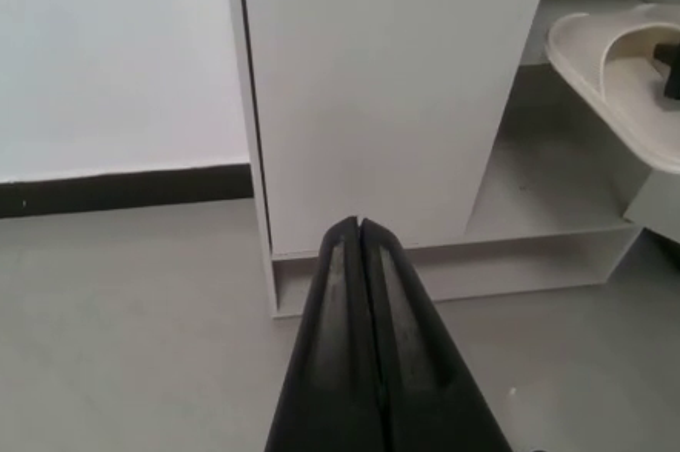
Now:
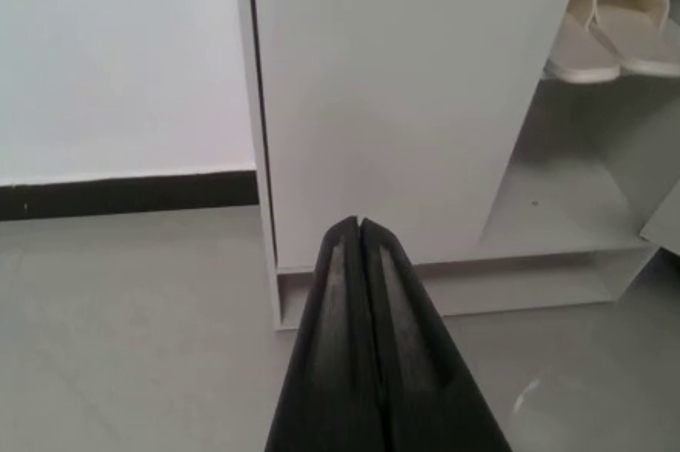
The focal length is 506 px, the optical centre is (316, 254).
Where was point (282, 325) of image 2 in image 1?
[278, 312]
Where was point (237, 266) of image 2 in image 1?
[233, 258]
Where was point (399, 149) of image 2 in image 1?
[385, 134]
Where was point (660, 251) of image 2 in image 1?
[644, 232]
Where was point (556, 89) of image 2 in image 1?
[537, 73]
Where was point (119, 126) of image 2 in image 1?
[114, 123]
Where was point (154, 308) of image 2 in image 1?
[152, 300]
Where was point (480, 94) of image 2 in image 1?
[462, 79]
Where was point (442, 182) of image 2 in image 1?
[428, 166]
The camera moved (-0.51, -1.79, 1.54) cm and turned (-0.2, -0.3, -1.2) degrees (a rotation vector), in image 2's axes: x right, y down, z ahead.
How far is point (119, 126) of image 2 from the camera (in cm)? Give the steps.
Match in image 1: (114, 123)
Lens distortion: small
With the camera's turn undone = (114, 123) rotated by (0.2, 0.3, 1.2) degrees = (120, 117)
Parallax in y = 117 - 126 = -9 px, too small to triangulate
Estimated depth: about 70.9 cm
